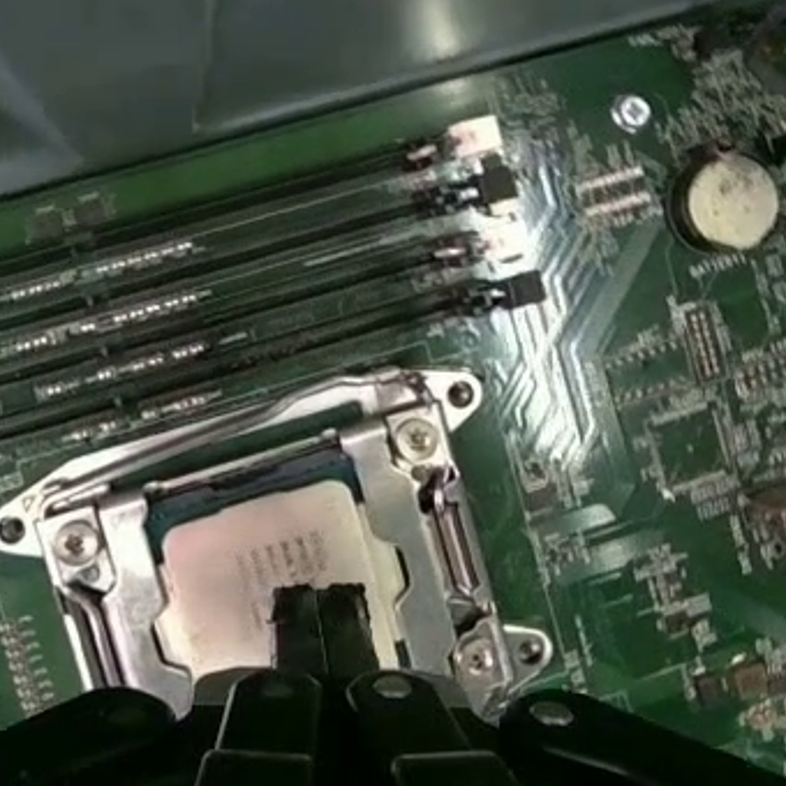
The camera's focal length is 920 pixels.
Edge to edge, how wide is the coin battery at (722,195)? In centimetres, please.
2.3 cm

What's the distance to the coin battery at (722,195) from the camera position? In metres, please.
0.191 m

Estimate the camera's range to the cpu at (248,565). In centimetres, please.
17.9 cm

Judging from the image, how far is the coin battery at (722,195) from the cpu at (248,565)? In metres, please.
0.124 m

